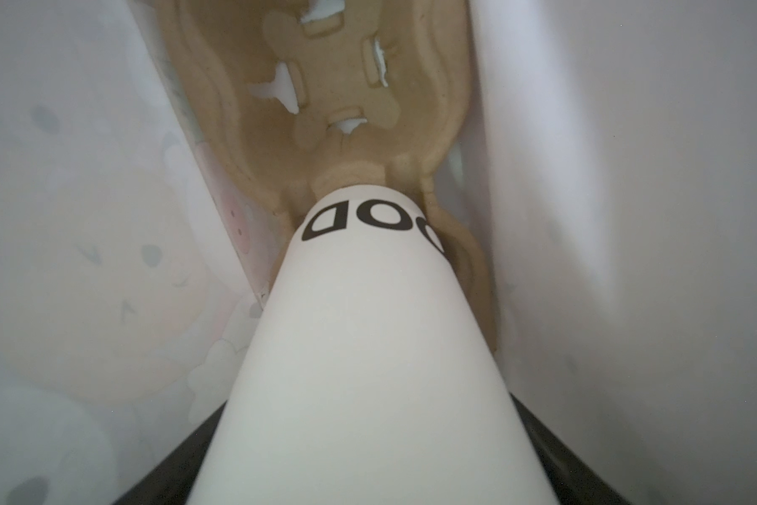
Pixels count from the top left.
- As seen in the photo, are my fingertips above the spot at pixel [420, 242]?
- No.
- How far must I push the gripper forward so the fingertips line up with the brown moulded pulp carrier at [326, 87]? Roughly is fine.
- 3 in.
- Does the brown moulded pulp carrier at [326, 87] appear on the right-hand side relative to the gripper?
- No.
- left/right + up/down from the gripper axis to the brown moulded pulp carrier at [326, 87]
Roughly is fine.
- Left 1 in, up 4 in.
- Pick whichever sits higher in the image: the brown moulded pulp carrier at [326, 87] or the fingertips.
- The brown moulded pulp carrier at [326, 87].
